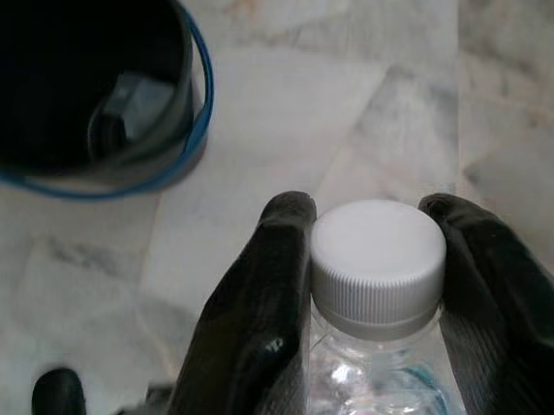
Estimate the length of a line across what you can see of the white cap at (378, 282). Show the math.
Physical size ≈ 3.1 cm
Opposite edges: (378, 200), (378, 340)
Size in the image = 340 - 200 = 140 px
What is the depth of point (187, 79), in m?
0.460
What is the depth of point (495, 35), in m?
0.838
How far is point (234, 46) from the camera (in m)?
0.787
